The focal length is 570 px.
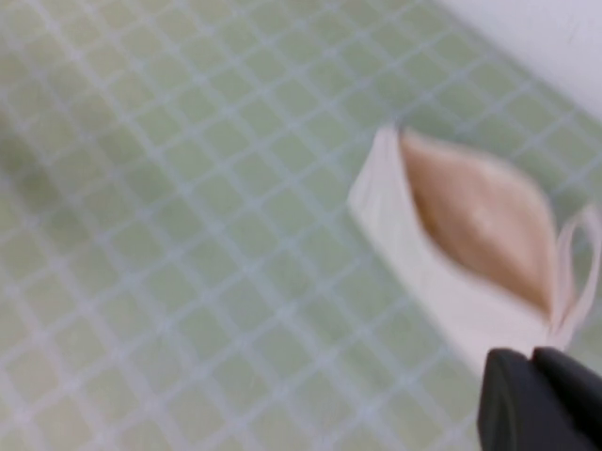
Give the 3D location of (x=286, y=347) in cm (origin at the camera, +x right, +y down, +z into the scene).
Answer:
(-1.0, 8.5, 44.3)

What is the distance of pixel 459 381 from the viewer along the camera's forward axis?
43.1cm

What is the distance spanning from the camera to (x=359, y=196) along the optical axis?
45.5cm

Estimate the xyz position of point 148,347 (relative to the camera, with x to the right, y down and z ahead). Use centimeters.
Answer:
(-11.7, 8.5, 44.3)

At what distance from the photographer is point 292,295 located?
0.461 metres

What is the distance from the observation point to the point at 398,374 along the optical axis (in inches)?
17.04

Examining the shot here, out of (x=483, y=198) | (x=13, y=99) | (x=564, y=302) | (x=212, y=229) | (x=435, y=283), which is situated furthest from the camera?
(x=13, y=99)

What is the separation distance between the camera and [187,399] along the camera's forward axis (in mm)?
426

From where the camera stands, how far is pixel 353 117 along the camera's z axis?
1.760 feet

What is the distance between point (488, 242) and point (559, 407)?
372 millimetres

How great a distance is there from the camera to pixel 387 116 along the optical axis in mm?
537

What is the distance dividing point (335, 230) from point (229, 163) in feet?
0.378

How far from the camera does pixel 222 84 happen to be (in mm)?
552

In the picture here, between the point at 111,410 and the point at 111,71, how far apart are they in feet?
1.053

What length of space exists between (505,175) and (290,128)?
0.213 meters

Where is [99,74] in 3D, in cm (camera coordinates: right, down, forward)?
(-19.3, -15.8, 55.6)

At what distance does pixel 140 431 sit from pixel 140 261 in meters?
0.134

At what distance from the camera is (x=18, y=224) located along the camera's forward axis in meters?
0.487

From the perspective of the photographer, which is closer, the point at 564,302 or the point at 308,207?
the point at 564,302

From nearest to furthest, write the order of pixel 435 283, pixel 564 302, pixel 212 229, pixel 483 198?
pixel 564 302
pixel 435 283
pixel 483 198
pixel 212 229

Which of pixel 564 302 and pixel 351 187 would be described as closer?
pixel 564 302

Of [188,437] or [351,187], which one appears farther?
[351,187]

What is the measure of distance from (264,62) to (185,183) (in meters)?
0.154
